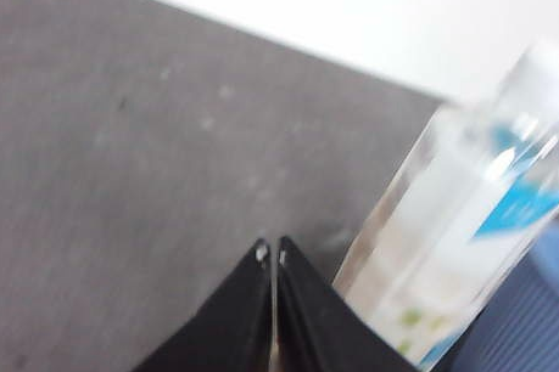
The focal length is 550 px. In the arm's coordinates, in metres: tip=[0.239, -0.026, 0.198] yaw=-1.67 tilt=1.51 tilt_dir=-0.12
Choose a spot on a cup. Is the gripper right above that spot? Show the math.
Cup: pixel (558, 327)
Where the gripper would land: below the picture
Offset right in the picture ≈ 0.182 m
Offset up in the picture ≈ 0.115 m
Picture right, in the arm's axes = (cos(yaw), sin(yaw)) = (cos(-1.67), sin(-1.67)) = (-0.099, -0.995)
Picture up, in the arm's axes = (-sin(yaw), cos(yaw)) = (0.995, -0.099)
Move = offset right × picture right + offset up × picture up = 0.182 × (-0.099, -0.995) + 0.115 × (0.995, -0.099) = (0.096, -0.192) m
New position = tip + move = (0.239, -0.026) + (0.096, -0.192) = (0.335, -0.218) m
Length of the move = √(0.096² + (-0.192)²) = 0.215 m
Lined up (within 0.02 m)? 0.215 ≥ 0.02, so no
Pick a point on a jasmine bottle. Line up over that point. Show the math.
Jasmine bottle: pixel (462, 208)
Where the gripper would land: below the picture
Offset right in the picture ≈ 0.083 m
Offset up in the picture ≈ 0.084 m
Picture right, in the arm's axes = (cos(yaw), sin(yaw)) = (cos(-1.67), sin(-1.67)) = (-0.099, -0.995)
Picture up, in the arm's axes = (-sin(yaw), cos(yaw)) = (0.995, -0.099)
Move = offset right × picture right + offset up × picture up = 0.083 × (-0.099, -0.995) + 0.084 × (0.995, -0.099) = (0.075, -0.091) m
New position = tip + move = (0.239, -0.026) + (0.075, -0.091) = (0.314, -0.117) m
Length of the move = √(0.075² + (-0.091)²) = 0.118 m
Already lined up (within 0.02 m)? 0.118 ≥ 0.02, so no
